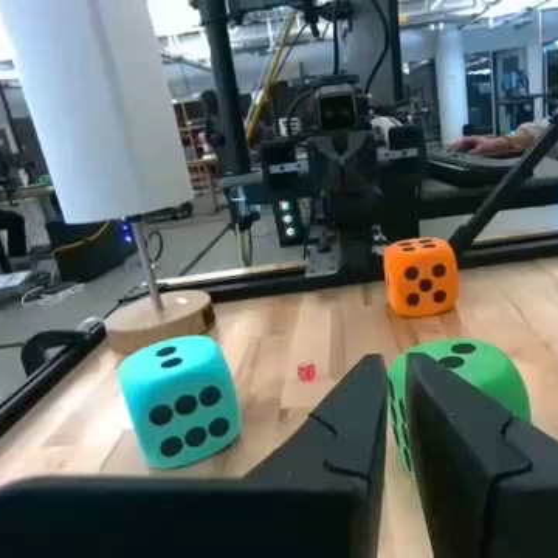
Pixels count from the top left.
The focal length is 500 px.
1. Must the teal die at pixel (177, 382) go left or right to be in the horizontal centre of the picture?
right
2. Does the central green die at pixel (479, 363) need moving right or left to be centred horizontally in the frame?
left
3. Hey, if I nudge the gripper 4in forward, are the fingertips going to end up short of the central green die at pixel (479, 363)? (yes/no)
Yes.
